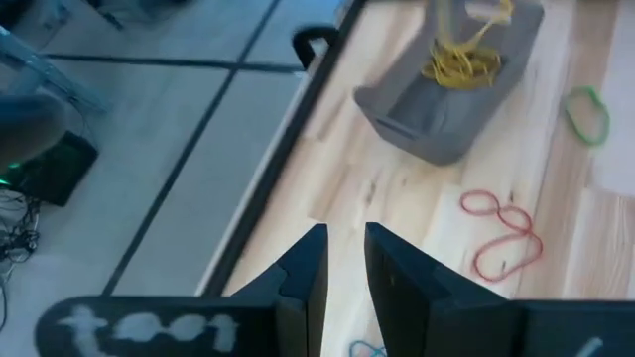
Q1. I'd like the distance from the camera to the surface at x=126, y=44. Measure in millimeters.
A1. It's 3014 mm away.

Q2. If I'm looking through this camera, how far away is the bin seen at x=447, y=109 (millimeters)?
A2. 422 mm.

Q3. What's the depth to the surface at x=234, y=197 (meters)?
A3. That's 1.667 m.

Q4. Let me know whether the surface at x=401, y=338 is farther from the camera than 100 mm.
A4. No

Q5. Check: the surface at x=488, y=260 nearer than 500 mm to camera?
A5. Yes

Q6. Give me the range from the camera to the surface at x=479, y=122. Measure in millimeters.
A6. It's about 361 mm away.

